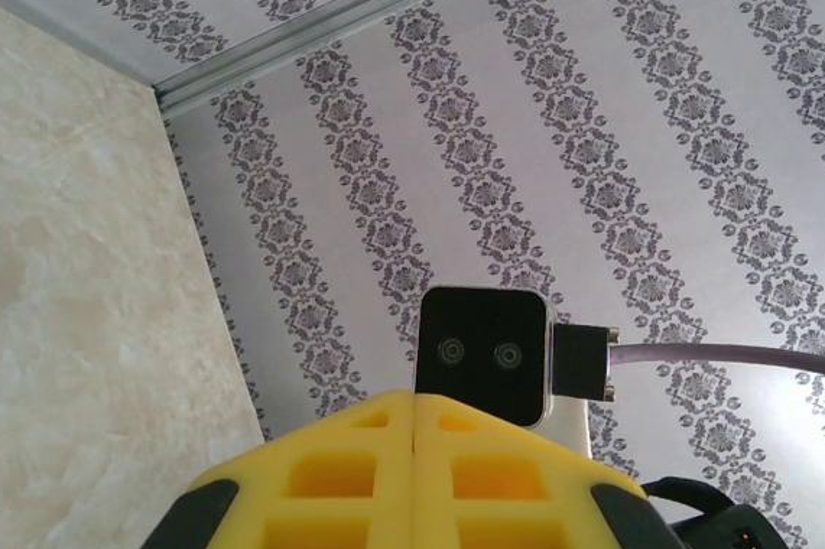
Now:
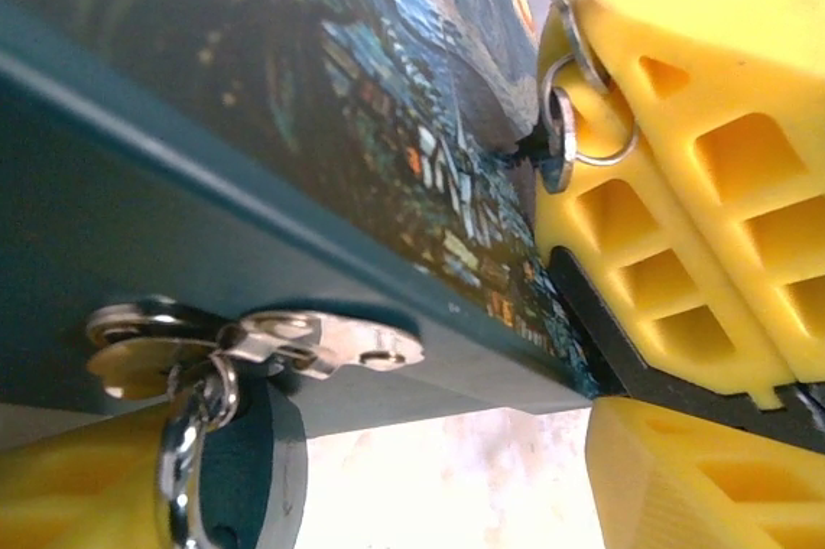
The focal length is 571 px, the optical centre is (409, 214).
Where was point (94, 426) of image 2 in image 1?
on the gripper
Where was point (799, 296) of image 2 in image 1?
out of view
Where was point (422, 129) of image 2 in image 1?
out of view
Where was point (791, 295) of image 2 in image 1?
out of view
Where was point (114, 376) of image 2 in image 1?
out of view
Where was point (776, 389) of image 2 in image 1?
out of view
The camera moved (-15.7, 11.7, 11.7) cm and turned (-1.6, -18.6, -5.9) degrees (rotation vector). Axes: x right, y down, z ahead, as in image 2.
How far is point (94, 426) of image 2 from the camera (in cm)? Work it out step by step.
Same point in image 1: it moves with the camera, so can't triangulate
Depth ~ 7.5 cm
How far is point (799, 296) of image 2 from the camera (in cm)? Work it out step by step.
Same point in image 1: out of view, so can't triangulate
Depth ~ 7.8 cm
